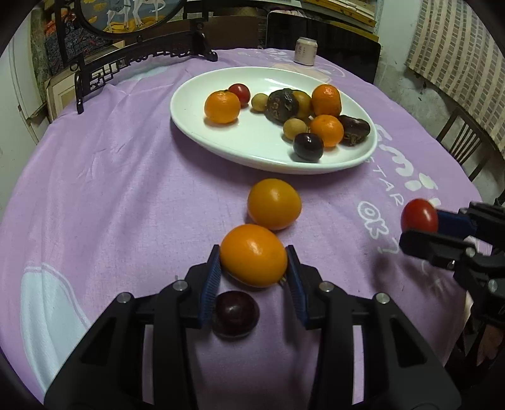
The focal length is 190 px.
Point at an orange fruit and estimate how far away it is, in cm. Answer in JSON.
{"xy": [253, 254], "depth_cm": 9.8}
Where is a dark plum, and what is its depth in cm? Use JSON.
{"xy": [235, 313], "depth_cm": 8.1}
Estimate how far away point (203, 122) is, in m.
0.204
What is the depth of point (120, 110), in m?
0.233
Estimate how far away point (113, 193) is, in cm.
14.2
